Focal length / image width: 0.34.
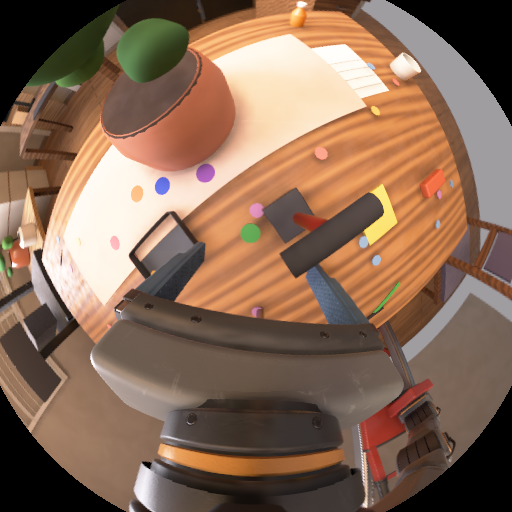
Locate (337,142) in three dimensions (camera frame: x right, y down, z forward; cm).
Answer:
(19.5, -27.2, 32.0)

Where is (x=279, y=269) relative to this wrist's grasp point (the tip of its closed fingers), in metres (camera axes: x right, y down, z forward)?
(0.055, 0.027, 0.206)

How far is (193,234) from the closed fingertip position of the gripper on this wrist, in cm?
24.0

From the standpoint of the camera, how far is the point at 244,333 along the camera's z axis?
0.066 meters

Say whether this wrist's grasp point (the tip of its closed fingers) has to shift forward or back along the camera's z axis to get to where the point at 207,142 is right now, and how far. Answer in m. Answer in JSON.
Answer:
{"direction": "forward", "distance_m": 0.051}

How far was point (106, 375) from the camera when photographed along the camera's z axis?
0.107 feet

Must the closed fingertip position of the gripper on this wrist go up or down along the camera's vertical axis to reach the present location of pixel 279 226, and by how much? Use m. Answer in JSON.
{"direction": "up", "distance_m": 0.062}

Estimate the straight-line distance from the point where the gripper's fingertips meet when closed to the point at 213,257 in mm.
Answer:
222

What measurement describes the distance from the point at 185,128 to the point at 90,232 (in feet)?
1.569

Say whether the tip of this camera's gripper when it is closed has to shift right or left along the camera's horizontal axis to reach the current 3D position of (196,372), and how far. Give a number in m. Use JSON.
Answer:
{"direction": "left", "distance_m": 0.020}

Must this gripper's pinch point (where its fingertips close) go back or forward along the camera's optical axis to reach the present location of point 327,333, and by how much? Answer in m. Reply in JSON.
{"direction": "back", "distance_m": 0.137}

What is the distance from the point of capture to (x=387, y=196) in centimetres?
34.4

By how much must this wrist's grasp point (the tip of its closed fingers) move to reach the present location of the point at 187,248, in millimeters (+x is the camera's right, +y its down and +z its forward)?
(-166, -24, 186)

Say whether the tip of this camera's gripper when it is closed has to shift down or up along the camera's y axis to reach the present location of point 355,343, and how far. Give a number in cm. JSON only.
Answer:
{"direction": "down", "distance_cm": 3.6}

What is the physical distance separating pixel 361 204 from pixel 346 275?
35.2 cm

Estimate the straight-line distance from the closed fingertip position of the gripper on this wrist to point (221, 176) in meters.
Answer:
0.235

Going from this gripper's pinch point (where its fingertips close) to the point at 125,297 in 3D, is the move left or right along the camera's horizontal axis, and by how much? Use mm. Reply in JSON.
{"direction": "left", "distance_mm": 78}

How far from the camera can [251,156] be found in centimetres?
32.9

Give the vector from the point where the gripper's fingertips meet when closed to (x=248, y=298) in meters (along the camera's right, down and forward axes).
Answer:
(-0.021, 0.104, 0.230)

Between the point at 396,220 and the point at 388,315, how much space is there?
346 millimetres
